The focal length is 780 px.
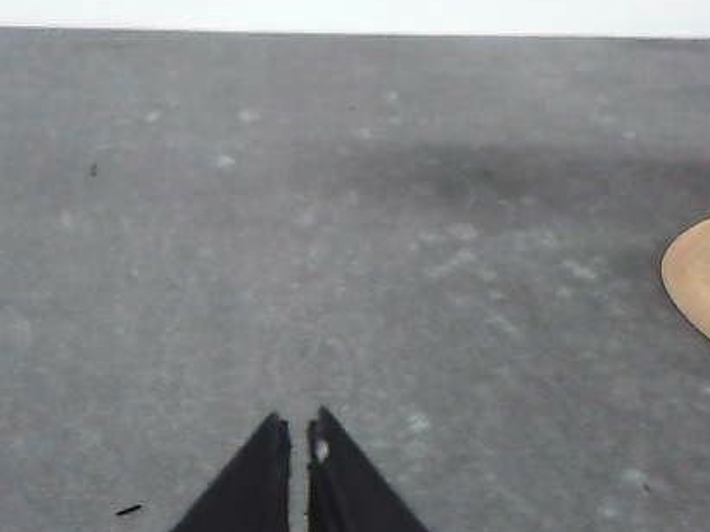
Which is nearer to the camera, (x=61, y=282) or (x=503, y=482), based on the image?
(x=503, y=482)

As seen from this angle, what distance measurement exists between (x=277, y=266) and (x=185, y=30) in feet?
1.26

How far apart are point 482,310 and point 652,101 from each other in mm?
334

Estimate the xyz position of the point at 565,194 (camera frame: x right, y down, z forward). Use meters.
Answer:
(0.124, -0.042, 0.473)

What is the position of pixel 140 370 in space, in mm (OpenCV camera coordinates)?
(-85, 42, 309)

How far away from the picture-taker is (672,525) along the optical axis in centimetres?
27.1

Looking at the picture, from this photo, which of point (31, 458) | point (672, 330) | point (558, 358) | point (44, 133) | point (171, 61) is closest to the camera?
point (31, 458)

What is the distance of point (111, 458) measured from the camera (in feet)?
0.89

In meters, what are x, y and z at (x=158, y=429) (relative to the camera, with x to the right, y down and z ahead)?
(-0.072, 0.060, 0.284)

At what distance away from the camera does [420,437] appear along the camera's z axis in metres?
0.29

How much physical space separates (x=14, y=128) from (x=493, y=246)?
1.009 feet

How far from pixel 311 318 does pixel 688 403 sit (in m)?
0.16

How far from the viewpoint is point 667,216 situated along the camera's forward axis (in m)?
0.46

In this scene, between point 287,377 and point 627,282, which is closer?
point 287,377

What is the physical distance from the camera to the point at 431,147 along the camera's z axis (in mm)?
513

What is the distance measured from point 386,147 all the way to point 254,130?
0.288 ft

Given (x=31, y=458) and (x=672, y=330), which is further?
(x=672, y=330)

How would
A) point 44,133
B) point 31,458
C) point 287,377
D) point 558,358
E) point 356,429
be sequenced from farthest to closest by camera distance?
point 44,133, point 558,358, point 287,377, point 356,429, point 31,458

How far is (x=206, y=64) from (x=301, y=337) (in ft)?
1.15

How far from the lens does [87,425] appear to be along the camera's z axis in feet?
0.93

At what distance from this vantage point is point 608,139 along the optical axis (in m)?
0.55

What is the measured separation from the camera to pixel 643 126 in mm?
570

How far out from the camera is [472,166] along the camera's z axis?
1.621ft
